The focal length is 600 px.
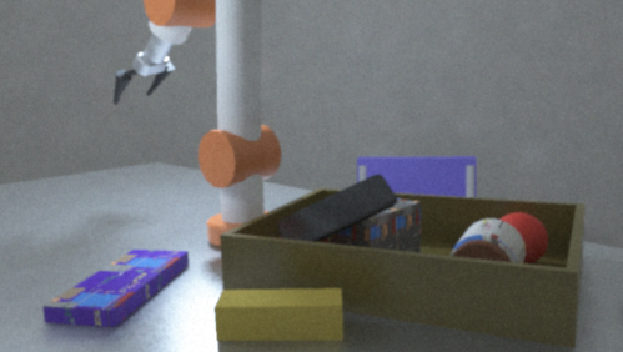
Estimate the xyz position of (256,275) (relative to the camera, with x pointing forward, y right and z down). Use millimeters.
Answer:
(728, -67, 120)

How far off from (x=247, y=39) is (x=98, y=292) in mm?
425

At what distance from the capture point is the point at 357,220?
2.436 ft

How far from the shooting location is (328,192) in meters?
0.991

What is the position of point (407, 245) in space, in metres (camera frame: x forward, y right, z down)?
(0.832, 0.132, 0.095)

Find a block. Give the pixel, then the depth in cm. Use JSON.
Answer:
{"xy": [279, 315], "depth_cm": 61.2}

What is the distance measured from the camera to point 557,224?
2.787 ft

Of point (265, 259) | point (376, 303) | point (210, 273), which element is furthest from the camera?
point (210, 273)

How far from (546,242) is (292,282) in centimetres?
33.8

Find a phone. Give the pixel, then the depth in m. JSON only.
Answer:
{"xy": [338, 211], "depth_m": 0.768}

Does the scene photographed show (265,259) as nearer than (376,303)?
No

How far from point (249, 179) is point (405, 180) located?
131.5cm

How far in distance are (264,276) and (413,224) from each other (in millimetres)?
237

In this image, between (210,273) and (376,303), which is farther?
(210,273)

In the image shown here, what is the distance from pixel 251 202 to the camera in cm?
95.3

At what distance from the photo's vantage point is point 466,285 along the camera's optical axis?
2.034ft

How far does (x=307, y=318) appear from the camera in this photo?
2.007 ft

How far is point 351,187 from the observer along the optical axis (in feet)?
2.623

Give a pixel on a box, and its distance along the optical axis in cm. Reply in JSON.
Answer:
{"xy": [116, 288], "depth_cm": 71.8}

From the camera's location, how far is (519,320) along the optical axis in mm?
603
